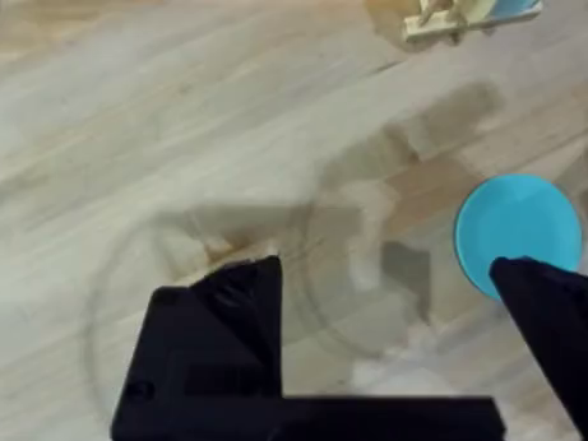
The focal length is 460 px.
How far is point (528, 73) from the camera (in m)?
0.424
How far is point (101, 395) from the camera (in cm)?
37.7
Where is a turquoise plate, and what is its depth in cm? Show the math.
Pixel: (518, 232)
Edge pixels: (456, 253), (574, 208)
Span in pixels = √((574 − 456)² + (253 − 208)²) = 126 px
Real span ≈ 11.5 cm
Distance from the camera = focal length × real span / span in pixels = 460 × 11.5 / 126 = 42.0 cm
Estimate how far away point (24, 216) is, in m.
0.381
